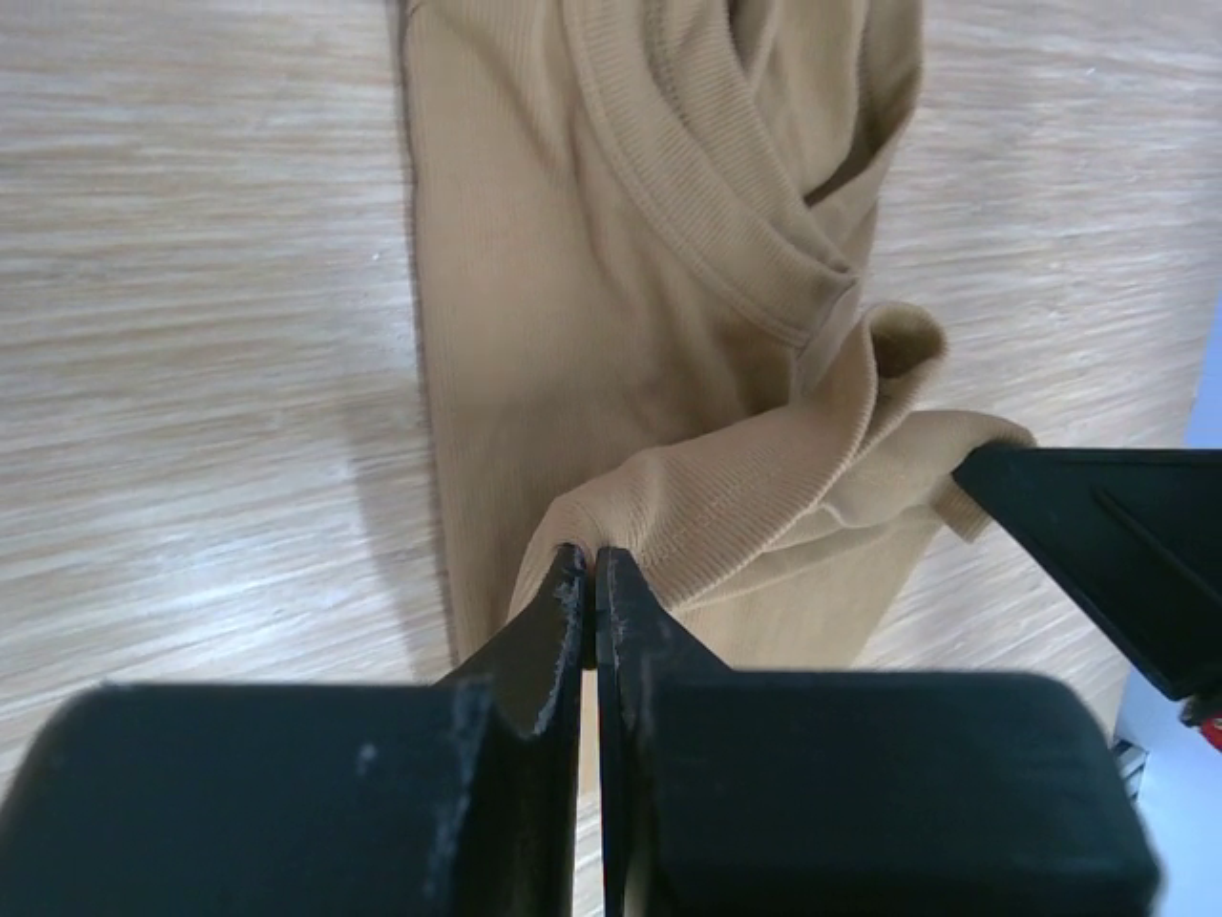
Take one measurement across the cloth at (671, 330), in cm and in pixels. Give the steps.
Physical size ~ 13.9 cm
Opposite edges: (425, 343), (931, 317)
Apparent size = sqrt((931 - 425)**2 + (343 - 317)**2) = 507 px
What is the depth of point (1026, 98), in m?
0.305
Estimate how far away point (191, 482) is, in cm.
17.8
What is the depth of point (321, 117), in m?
0.172
